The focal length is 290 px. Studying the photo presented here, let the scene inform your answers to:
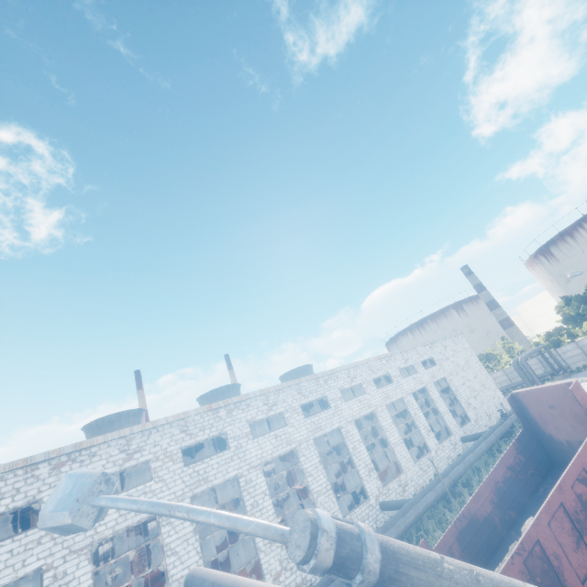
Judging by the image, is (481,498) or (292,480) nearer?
(481,498)

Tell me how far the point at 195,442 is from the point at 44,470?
7007mm

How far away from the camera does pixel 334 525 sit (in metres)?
1.55

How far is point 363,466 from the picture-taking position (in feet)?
73.7

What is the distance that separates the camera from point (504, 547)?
9359 millimetres

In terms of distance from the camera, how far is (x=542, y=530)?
287 inches

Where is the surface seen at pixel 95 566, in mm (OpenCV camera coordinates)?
(-17288, 23867, 25672)

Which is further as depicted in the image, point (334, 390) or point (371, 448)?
point (371, 448)

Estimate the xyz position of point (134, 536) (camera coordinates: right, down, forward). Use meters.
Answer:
(-14.44, 22.01, 26.62)

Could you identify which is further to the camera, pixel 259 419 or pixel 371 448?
pixel 371 448

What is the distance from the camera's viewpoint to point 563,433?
969 cm

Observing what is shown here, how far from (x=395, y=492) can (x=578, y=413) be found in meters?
18.0

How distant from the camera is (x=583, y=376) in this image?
39.1 metres

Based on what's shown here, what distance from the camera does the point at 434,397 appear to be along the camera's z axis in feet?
103

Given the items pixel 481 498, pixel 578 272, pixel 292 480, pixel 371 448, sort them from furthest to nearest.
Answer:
pixel 371 448, pixel 292 480, pixel 578 272, pixel 481 498

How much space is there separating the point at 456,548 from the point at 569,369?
53635mm

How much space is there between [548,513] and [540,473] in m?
3.73

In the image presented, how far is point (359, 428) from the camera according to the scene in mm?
45844

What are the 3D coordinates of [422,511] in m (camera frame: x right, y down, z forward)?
(7.75, 13.10, 17.66)

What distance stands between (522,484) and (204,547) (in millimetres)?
27482

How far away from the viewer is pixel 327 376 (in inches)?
1008

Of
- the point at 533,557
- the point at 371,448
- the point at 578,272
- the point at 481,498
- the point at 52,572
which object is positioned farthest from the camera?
the point at 371,448

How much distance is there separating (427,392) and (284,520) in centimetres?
2001
